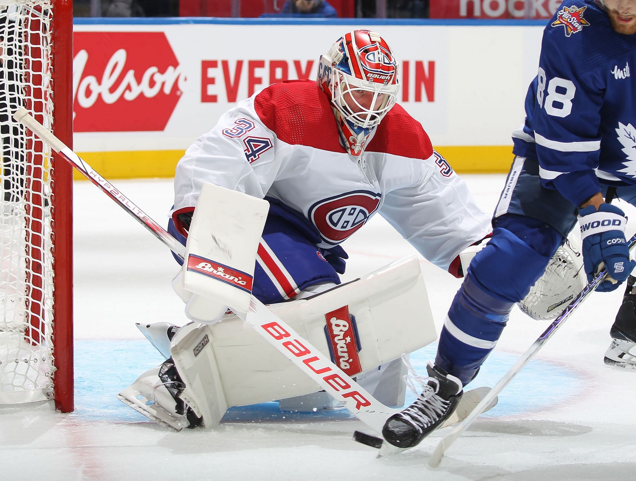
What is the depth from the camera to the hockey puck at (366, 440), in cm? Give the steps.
Edge pixels: (353, 435), (382, 444)
True size across the view ≈ 8.0 cm
Size in pixels = √((382 − 353)² + (444 − 435)²) = 30 px
Focal length ≈ 4030 px
Depth = focal length × true size / size in pixels = 4030 × 8.0 / 30 = 1074.7 cm
